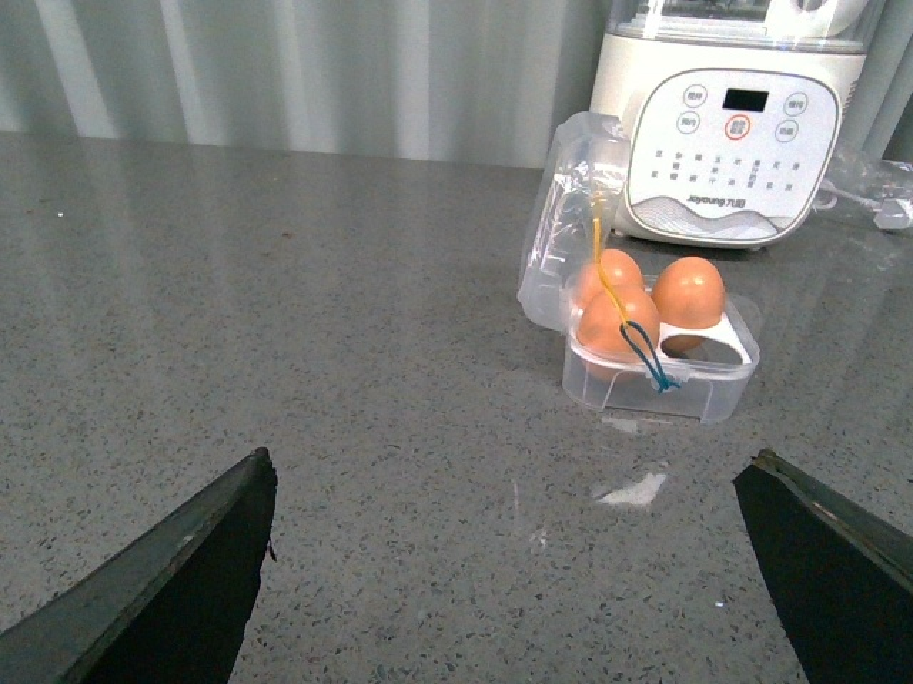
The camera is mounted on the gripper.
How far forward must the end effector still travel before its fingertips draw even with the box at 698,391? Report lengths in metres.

Approx. 0.171 m

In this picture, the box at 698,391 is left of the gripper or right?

Right

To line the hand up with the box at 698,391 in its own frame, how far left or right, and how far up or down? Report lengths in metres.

0.119 m to the right, 0.099 m down

